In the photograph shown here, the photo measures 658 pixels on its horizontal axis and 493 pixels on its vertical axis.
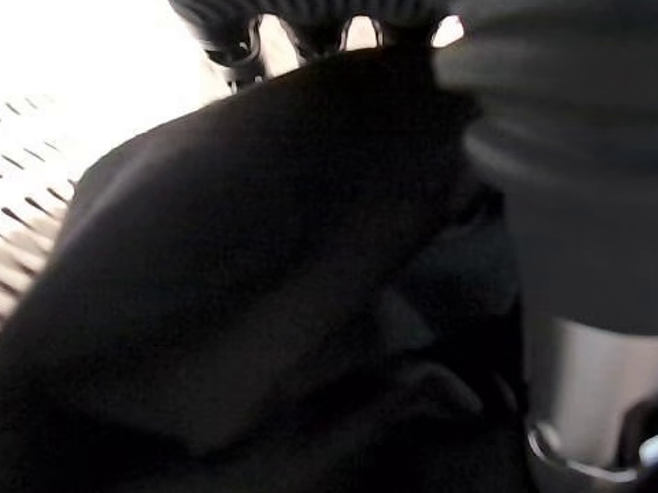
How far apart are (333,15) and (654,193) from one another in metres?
0.08

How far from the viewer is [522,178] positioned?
7.6 centimetres

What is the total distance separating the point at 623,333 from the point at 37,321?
0.12 meters

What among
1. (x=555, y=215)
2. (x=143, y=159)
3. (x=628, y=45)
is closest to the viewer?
(x=628, y=45)

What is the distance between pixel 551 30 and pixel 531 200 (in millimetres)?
27

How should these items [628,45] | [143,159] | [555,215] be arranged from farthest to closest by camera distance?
[143,159] > [555,215] > [628,45]

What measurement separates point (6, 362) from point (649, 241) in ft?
0.42

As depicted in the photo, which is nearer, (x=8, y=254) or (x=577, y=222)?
(x=577, y=222)

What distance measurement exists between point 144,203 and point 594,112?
94 millimetres

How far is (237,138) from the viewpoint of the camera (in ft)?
0.35

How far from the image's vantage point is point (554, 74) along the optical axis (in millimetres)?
65

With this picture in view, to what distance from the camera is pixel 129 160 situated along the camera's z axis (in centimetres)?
11.1

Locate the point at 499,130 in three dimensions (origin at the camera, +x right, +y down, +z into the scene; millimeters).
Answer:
(30, -21, 77)

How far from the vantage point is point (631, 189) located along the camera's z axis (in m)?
0.06

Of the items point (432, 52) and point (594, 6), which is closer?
point (594, 6)

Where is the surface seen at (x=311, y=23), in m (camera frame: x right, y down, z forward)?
(-0.004, -0.055, 0.110)

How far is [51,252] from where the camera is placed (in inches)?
4.10

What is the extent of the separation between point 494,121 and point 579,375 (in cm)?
5.3

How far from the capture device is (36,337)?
10.0cm

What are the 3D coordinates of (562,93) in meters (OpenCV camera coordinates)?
(0.035, -0.023, 0.066)

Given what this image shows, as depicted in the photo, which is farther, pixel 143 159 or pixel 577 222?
pixel 143 159

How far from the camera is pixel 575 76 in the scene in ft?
0.21

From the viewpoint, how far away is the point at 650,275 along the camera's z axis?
0.07 m
